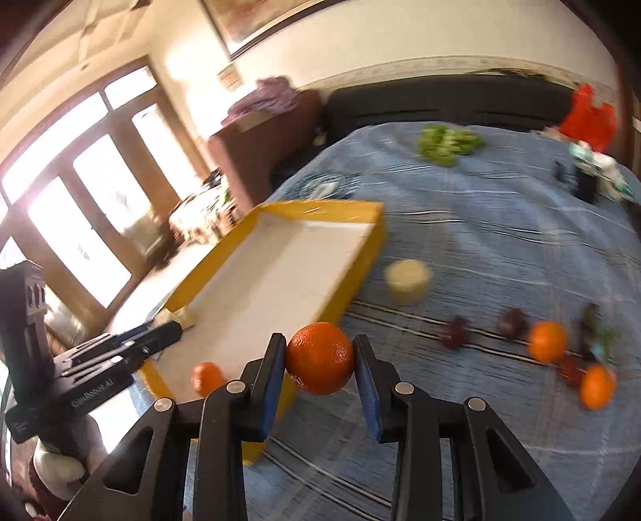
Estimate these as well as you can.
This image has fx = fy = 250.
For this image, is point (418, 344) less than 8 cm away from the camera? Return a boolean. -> False
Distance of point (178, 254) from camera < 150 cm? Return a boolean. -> False
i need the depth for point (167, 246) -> Around 268.4 cm
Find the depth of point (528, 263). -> Around 18.6 cm
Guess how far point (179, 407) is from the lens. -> Around 6.5 cm
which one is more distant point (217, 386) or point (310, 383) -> Point (217, 386)
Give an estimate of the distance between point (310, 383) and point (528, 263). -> Around 24.7 cm
